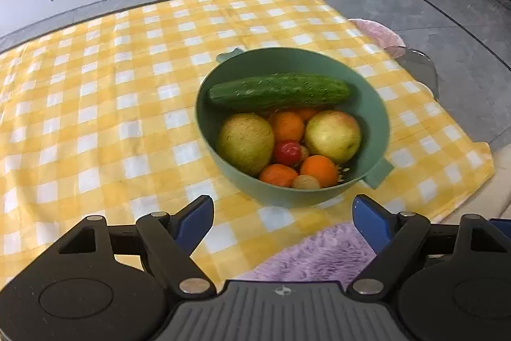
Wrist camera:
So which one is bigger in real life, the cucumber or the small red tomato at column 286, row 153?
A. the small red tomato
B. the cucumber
B. the cucumber
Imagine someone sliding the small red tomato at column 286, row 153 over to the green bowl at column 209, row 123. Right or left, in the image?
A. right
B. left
B. left
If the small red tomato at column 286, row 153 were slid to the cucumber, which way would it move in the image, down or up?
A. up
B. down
A. up
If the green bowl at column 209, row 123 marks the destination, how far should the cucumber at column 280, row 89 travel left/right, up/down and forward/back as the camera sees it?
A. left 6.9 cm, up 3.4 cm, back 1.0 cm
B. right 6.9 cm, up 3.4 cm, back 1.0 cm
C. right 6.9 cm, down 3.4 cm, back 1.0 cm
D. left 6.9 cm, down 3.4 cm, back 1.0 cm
D. left 6.9 cm, down 3.4 cm, back 1.0 cm
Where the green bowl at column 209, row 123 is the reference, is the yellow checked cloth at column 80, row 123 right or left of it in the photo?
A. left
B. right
A. left
